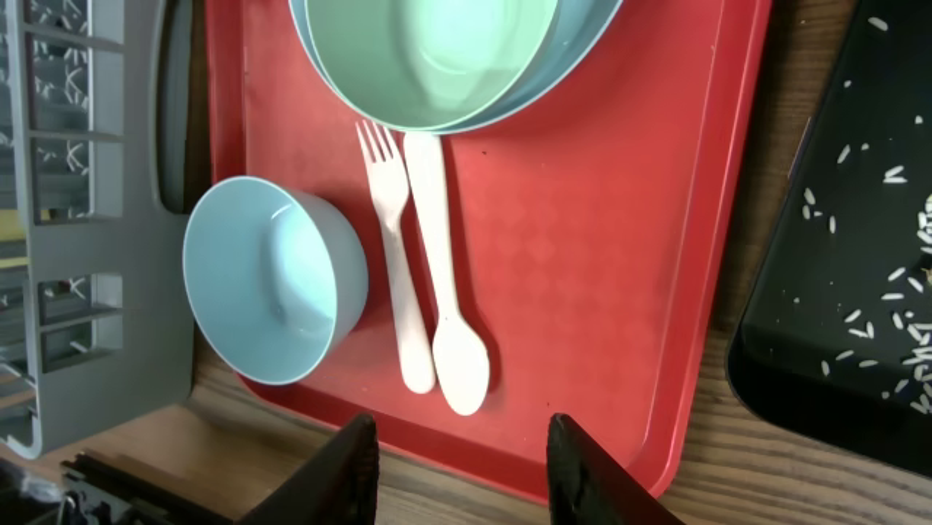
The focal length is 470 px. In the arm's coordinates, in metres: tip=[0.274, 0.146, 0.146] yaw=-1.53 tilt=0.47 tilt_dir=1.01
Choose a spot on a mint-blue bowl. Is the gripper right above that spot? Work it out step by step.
Mint-blue bowl: pixel (277, 274)
Spot straight below the gripper: (583, 284)
Gap right in the image ≈ -0.203 m
Gap up in the image ≈ -0.013 m (measured parallel to the ground, though from here the point appears above the landing spot)
Image right, in the arm's axes = (cos(yaw), sin(yaw)) = (cos(-1.53), sin(-1.53)) = (0.041, -0.999)
Image up, in the arm's axes = (-sin(yaw), cos(yaw)) = (0.999, 0.041)
Move = gap right × image right + gap up × image up = -0.203 × (0.041, -0.999) + (-0.013) × (0.999, 0.041) = (-0.021, 0.202) m
New position = tip + move = (0.274, 0.146) + (-0.021, 0.202) = (0.253, 0.348) m
Length of the move = √((-0.021)² + 0.202²) = 0.203 m
Lined up (within 0.02 m)? 0.203 ≥ 0.02, so no
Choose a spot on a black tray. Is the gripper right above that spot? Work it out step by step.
Black tray: pixel (826, 269)
Spot straight below the gripper: (583, 284)
Gap right in the image ≈ 0.099 m
Gap up in the image ≈ 0.015 m
Image right, in the arm's axes = (cos(yaw), sin(yaw)) = (cos(-1.53), sin(-1.53)) = (0.041, -0.999)
Image up, in the arm's axes = (-sin(yaw), cos(yaw)) = (0.999, 0.041)
Move = gap right × image right + gap up × image up = 0.099 × (0.041, -0.999) + 0.015 × (0.999, 0.041) = (0.019, -0.098) m
New position = tip + move = (0.274, 0.146) + (0.019, -0.098) = (0.293, 0.048) m
Length of the move = √(0.019² + (-0.098)²) = 0.100 m
Lined up (within 0.02 m)? 0.100 ≥ 0.02, so no
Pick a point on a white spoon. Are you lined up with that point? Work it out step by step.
White spoon: pixel (460, 355)
Spot straight below the gripper: (583, 284)
Gap right in the image ≈ -0.063 m
Gap up in the image ≈ -0.044 m
Image right, in the arm's axes = (cos(yaw), sin(yaw)) = (cos(-1.53), sin(-1.53)) = (0.041, -0.999)
Image up, in the arm's axes = (-sin(yaw), cos(yaw)) = (0.999, 0.041)
Move = gap right × image right + gap up × image up = -0.063 × (0.041, -0.999) + (-0.044) × (0.999, 0.041) = (-0.047, 0.061) m
New position = tip + move = (0.274, 0.146) + (-0.047, 0.061) = (0.227, 0.207) m
Length of the move = √((-0.047)² + 0.061²) = 0.077 m
Lined up (within 0.02 m)? 0.077 ≥ 0.02, so no
